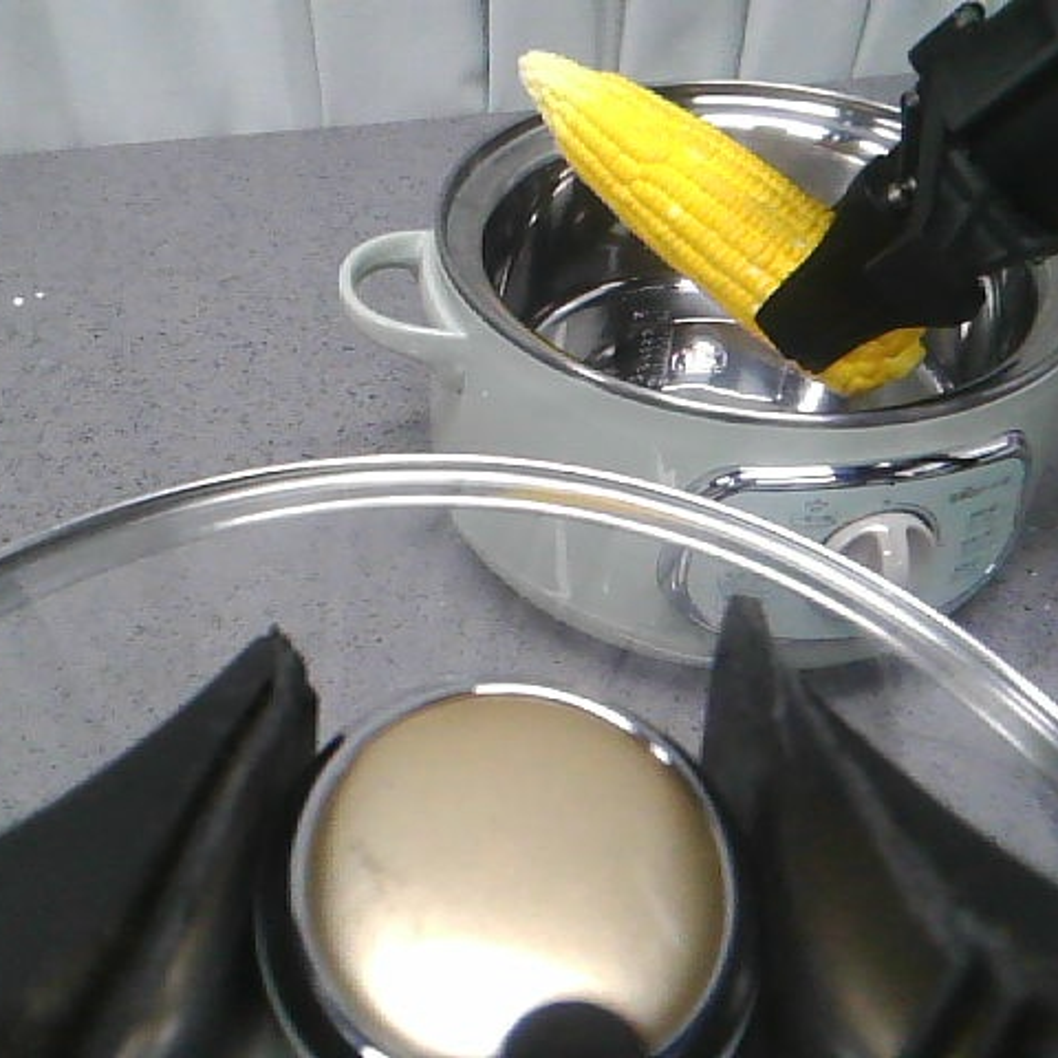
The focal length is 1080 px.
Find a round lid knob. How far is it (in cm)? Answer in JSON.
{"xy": [514, 849], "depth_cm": 9.4}
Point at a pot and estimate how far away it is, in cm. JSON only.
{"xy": [799, 452], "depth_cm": 31.8}
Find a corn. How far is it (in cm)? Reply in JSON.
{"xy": [724, 219], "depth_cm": 37.2}
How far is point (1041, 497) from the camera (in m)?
0.484
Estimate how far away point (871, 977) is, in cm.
7.8
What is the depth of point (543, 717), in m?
0.105
